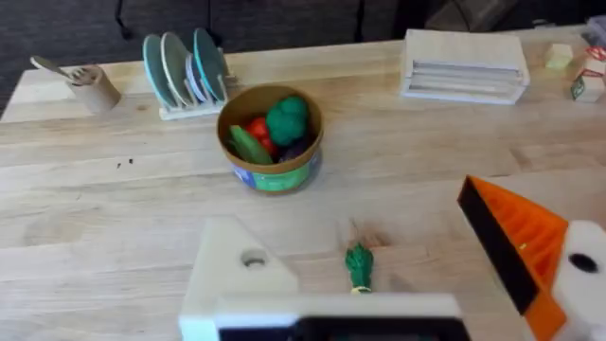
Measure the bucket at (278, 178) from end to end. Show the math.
Real size ~ 14.9 cm
Edges: (269, 85), (269, 192)
Size in the image = 192 - 85 = 107 px
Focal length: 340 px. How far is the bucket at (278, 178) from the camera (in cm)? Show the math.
Distance from the camera = focal length * real size / size in the image = 340 * 14.9 / 107 = 47.3 cm
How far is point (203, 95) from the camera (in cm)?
54.6
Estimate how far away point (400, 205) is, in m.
0.483
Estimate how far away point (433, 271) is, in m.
0.435
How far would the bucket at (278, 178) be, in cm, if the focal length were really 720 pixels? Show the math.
Distance from the camera = focal length * real size / size in the image = 720 * 14.9 / 107 = 100.3 cm
